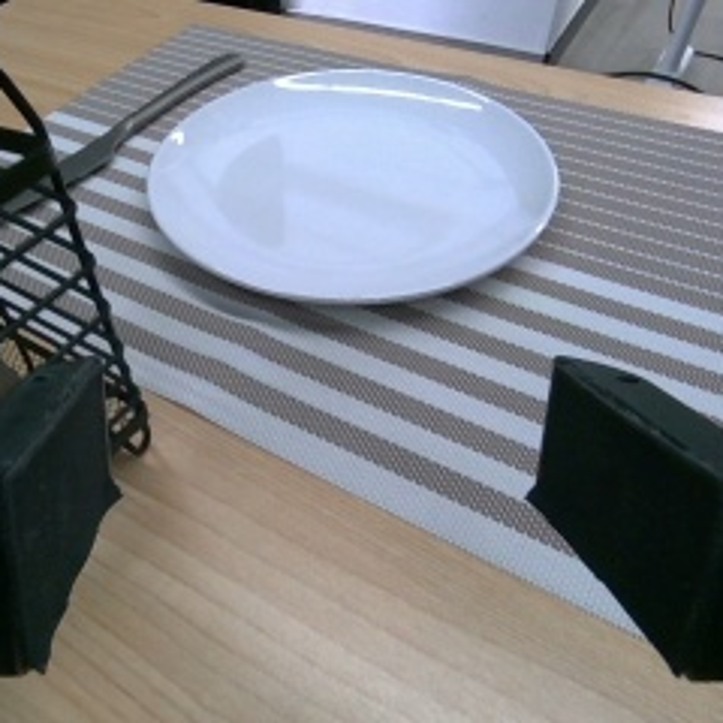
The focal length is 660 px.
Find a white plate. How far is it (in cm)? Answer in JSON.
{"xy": [353, 188], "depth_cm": 33.6}
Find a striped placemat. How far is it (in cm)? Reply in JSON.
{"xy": [706, 278], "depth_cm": 28.0}
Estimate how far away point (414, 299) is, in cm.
28.4
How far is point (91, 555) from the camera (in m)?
0.22
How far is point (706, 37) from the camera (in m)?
1.74
